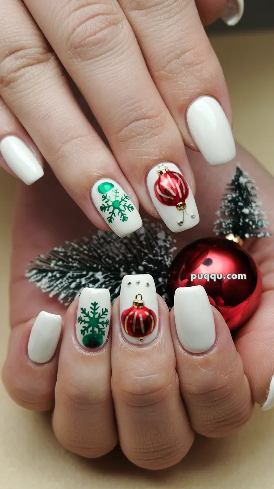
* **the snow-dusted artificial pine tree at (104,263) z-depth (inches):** 10
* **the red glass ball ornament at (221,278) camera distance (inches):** 9
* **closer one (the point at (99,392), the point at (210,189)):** point at (99,392)
